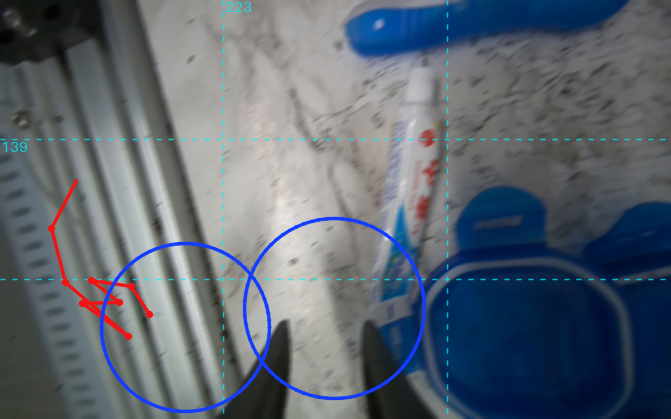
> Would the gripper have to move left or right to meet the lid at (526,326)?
right
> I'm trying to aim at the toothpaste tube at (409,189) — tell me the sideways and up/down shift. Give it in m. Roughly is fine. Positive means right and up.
0.04, 0.05
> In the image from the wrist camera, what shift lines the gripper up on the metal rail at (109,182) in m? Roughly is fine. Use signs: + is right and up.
-0.13, 0.04
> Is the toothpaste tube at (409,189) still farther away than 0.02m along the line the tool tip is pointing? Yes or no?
Yes.
